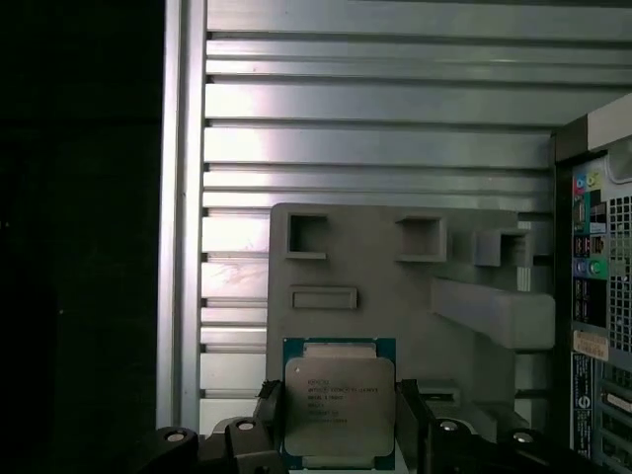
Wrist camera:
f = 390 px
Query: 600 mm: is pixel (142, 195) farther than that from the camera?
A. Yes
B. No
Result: A
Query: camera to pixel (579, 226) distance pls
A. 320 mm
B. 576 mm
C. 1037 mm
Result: A
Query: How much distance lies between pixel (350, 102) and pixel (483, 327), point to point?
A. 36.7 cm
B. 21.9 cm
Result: B
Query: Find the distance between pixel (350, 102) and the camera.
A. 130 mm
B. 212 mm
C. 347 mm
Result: C
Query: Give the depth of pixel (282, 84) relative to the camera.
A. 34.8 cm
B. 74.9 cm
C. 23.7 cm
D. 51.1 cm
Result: A
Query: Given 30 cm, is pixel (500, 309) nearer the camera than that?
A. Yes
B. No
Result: A
